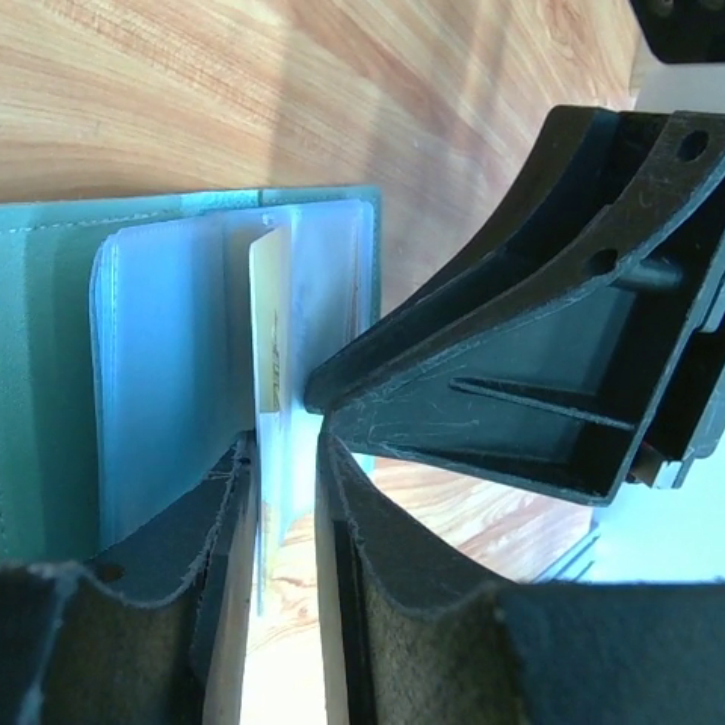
Question: How far sideways must you move the gripper to be aligned with the part-filled sage-green wallet at (9, 512), in cm?
Answer: Left 4.4 cm.

